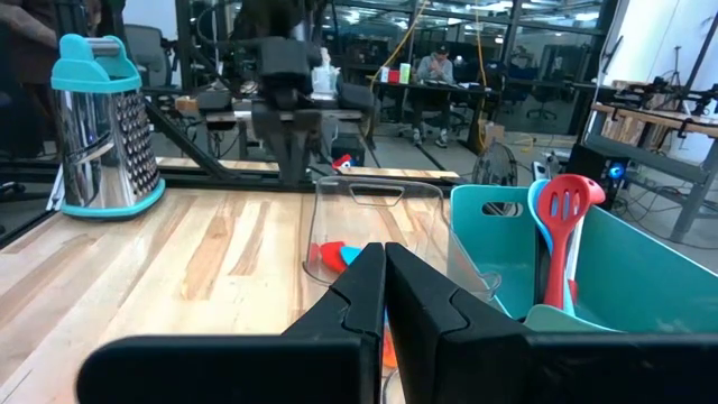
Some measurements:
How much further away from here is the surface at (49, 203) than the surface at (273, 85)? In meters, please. 0.20
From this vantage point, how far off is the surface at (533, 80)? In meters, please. 4.18
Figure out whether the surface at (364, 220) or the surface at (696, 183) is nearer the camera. surface at (364, 220)
